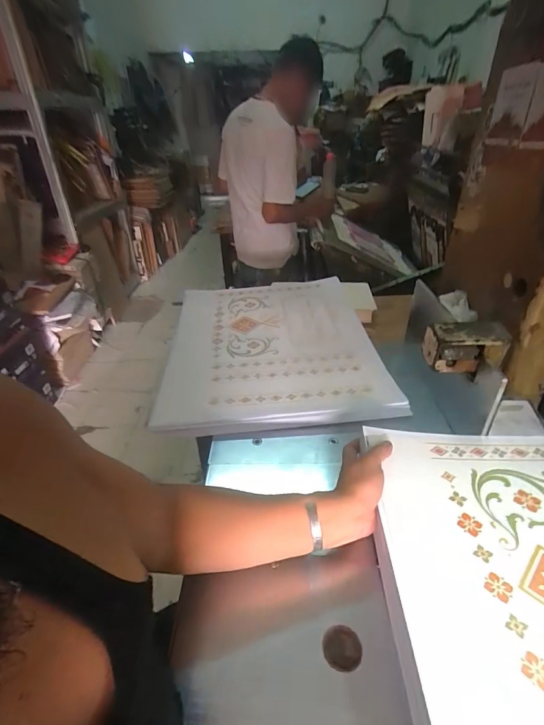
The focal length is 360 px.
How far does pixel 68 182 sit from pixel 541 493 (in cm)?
256.0

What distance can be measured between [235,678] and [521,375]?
54.4 cm

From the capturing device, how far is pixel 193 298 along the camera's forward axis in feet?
3.394

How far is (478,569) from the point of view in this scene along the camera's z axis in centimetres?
40.0

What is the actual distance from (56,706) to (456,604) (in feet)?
1.205

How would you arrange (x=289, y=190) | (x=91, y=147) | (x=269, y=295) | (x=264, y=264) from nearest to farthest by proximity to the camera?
(x=269, y=295)
(x=289, y=190)
(x=264, y=264)
(x=91, y=147)

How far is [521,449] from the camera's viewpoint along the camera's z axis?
1.737 feet

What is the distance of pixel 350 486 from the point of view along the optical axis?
17.90 inches

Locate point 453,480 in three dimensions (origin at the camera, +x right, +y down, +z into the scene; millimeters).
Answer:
(244, 159, 490)

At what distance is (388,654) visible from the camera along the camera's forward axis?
0.382 metres

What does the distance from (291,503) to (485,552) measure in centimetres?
22.6

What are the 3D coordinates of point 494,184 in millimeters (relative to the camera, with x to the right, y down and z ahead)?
(362, -290, 592)

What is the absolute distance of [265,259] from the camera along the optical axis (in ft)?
5.170

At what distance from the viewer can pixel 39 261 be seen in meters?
1.973

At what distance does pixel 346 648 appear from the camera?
1.283 ft

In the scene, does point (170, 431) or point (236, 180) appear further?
point (236, 180)

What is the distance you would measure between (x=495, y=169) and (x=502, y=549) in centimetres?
55.6

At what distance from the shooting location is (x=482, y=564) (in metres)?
0.404

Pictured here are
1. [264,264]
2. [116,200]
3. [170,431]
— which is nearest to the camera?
[170,431]

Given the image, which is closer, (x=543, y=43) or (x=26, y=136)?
(x=543, y=43)

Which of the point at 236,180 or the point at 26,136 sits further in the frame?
the point at 26,136

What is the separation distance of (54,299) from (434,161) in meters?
1.870

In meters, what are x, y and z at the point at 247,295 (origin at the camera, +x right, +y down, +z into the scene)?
(-0.072, -0.194, 1.056)
